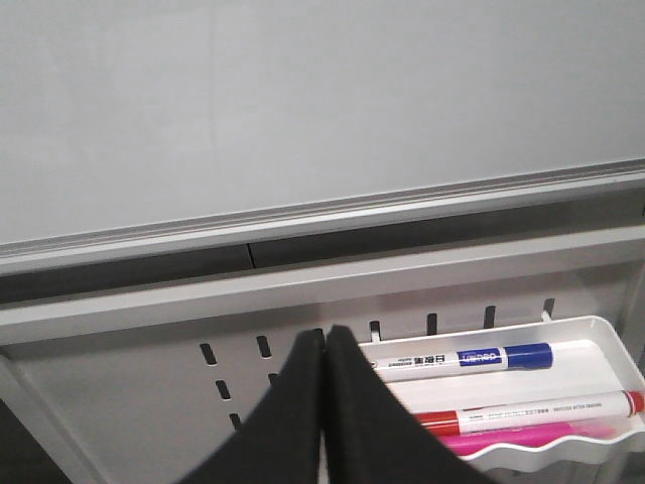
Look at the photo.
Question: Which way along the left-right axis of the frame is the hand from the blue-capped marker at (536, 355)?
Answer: left

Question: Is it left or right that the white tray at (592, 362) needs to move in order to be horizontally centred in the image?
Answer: left

